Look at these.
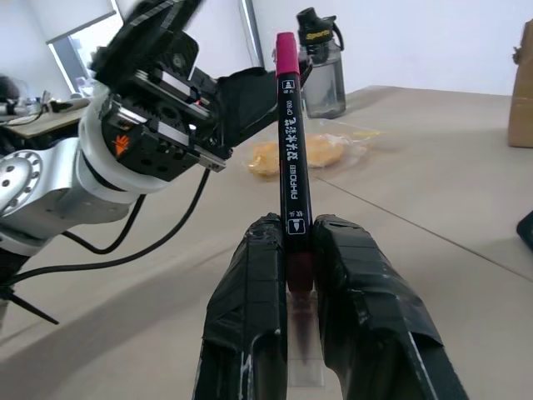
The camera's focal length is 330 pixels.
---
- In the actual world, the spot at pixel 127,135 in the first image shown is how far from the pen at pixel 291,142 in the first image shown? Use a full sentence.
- The pen at pixel 291,142 in the first image shown lies at a distance from the spot at pixel 127,135 in the first image shown of about 0.105 m.
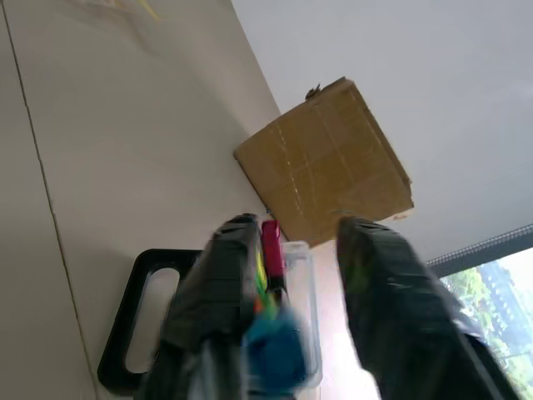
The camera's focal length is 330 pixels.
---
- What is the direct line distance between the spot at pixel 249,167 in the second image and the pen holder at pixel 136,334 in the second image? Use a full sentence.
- The real-world distance between the spot at pixel 249,167 in the second image and the pen holder at pixel 136,334 in the second image is approximately 0.228 m.
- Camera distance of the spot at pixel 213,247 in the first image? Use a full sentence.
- Measured from the camera, the spot at pixel 213,247 in the first image is 0.345 m away.
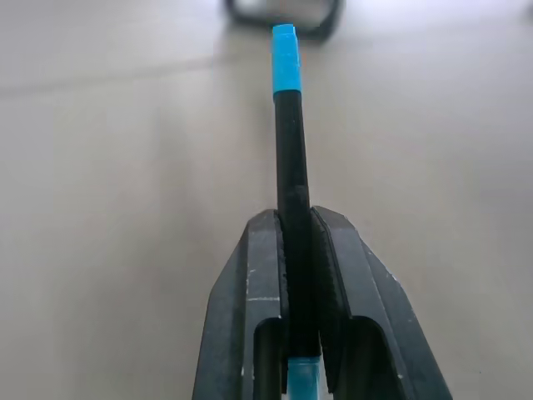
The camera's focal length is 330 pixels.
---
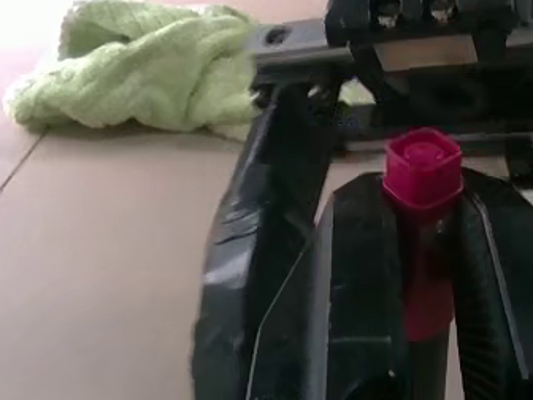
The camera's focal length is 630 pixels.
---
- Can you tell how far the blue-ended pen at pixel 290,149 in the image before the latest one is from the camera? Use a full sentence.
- Along the camera's viewing axis, the blue-ended pen at pixel 290,149 in the image before the latest one is 0.097 m out.
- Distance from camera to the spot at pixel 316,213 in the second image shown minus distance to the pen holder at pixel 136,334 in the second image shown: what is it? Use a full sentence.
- Relative to the pen holder at pixel 136,334 in the second image shown, the spot at pixel 316,213 in the second image shown is further back by 0.196 m.
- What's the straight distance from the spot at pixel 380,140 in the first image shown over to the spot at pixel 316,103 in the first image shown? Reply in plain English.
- Straight-line distance, the spot at pixel 380,140 in the first image shown to the spot at pixel 316,103 in the first image shown: 0.194 m.
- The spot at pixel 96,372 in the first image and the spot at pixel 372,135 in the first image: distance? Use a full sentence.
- As the crow flies, the spot at pixel 96,372 in the first image to the spot at pixel 372,135 in the first image is 0.472 m.
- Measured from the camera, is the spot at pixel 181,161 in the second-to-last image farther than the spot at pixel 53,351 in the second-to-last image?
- Yes
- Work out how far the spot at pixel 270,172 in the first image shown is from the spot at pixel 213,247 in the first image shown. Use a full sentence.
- In the real scene, the spot at pixel 270,172 in the first image shown and the spot at pixel 213,247 in the first image shown are separated by 0.155 m, point to point.
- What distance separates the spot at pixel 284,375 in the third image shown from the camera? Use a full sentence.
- The picture puts the spot at pixel 284,375 in the third image shown at a depth of 0.062 m.
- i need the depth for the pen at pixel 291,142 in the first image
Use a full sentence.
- In camera coordinates, the pen at pixel 291,142 in the first image has a depth of 0.107 m.
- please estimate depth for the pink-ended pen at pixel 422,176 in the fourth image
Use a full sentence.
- In camera coordinates, the pink-ended pen at pixel 422,176 in the fourth image has a depth of 0.083 m.
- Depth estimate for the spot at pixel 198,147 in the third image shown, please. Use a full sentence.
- The spot at pixel 198,147 in the third image shown has a depth from the camera of 0.159 m.
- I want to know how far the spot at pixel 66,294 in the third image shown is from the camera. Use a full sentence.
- Looking through the camera, the spot at pixel 66,294 in the third image shown is about 0.113 m away.
